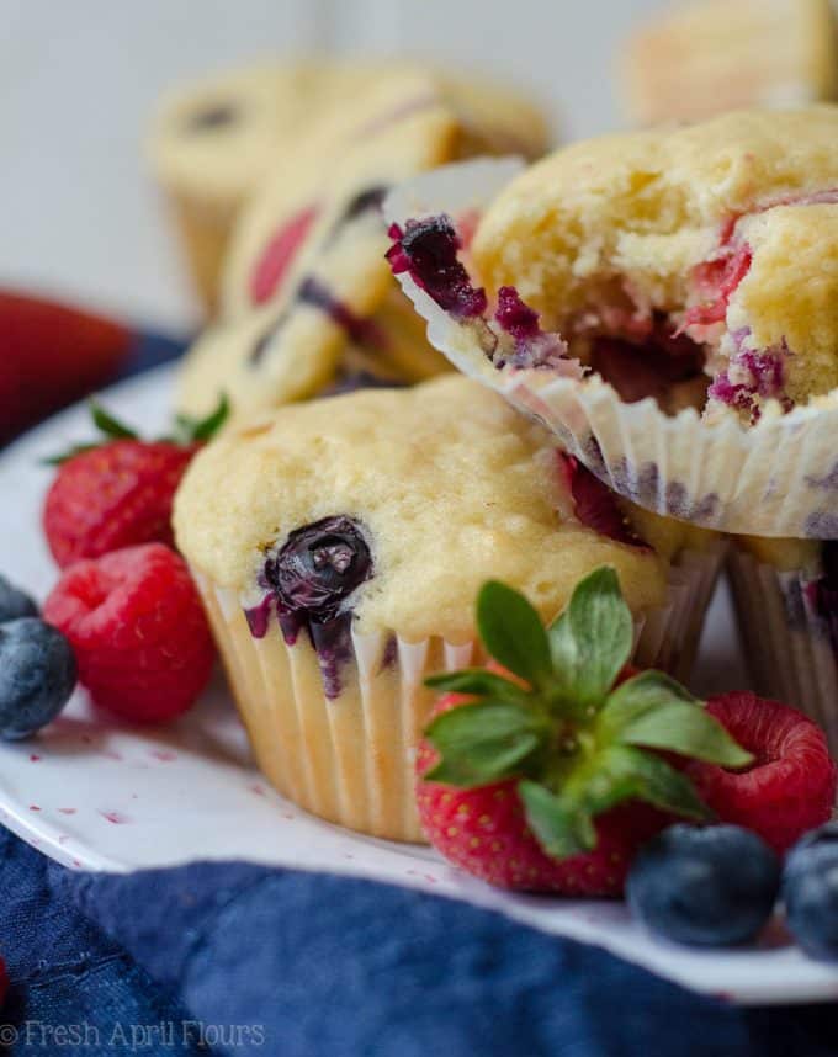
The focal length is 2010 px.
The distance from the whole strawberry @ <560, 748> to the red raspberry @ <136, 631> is 2.9 inches.
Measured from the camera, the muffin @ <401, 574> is 9.9 inches away.
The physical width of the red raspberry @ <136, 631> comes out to 0.7 inches.
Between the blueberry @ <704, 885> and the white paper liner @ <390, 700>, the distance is 2.2 inches.
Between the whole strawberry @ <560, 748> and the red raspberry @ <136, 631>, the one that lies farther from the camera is the red raspberry.
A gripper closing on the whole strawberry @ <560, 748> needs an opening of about 1.4 inches.
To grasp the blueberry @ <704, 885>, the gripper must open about 0.7 inches.
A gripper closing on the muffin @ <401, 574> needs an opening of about 2.6 inches.
